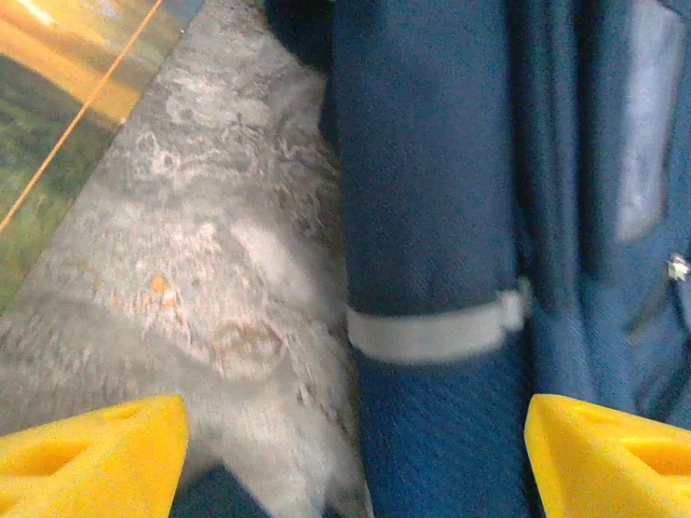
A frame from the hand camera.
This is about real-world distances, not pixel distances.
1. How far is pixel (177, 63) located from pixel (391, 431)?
About 4.4 inches
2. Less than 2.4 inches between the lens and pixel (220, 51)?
No
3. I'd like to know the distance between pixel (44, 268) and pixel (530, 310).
About 4.6 inches
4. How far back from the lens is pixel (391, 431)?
About 4.4 inches
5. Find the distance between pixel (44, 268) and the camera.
About 3.6 inches
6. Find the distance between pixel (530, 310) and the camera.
About 4.4 inches
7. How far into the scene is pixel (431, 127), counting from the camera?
About 3.9 inches
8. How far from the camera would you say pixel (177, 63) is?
About 4.3 inches
